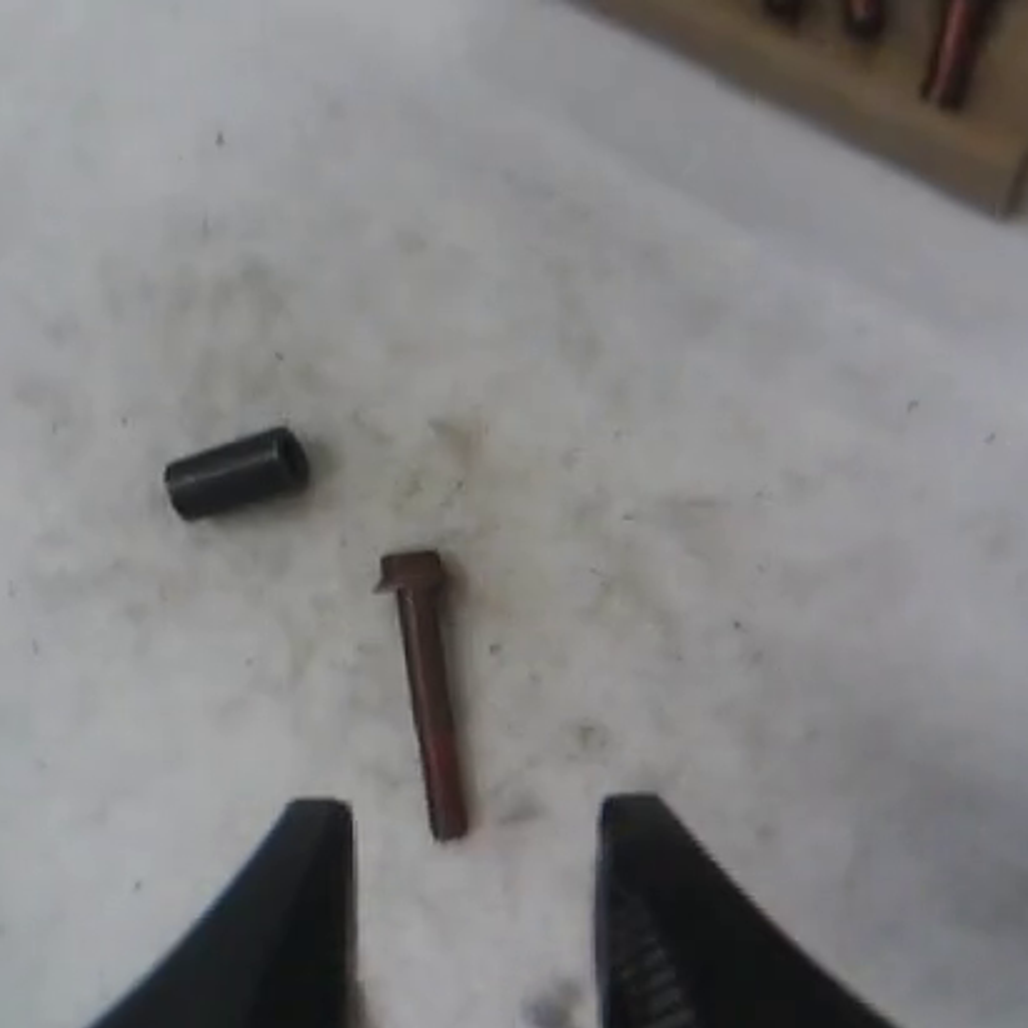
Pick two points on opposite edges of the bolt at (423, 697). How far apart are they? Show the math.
Real size ~ 7.2 cm
Endpoints: (411, 551), (435, 837)
Size in the image = sqrt((435 - 411)**2 + (837 - 551)**2) = 287 px
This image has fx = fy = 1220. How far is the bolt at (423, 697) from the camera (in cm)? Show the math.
Depth = focal length * real size / size in the image = 1220 * 7.2 / 287 = 30.6 cm
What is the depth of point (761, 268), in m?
0.30
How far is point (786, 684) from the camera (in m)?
0.29
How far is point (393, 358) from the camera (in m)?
0.33
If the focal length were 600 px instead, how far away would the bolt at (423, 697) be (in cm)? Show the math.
Depth = focal length * real size / size in the image = 600 * 7.2 / 287 = 15.1 cm
